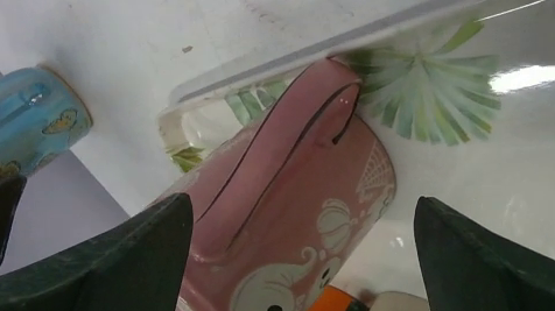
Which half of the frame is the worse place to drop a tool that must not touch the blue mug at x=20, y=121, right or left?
Left

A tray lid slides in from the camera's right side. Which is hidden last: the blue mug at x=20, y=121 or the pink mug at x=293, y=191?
The blue mug

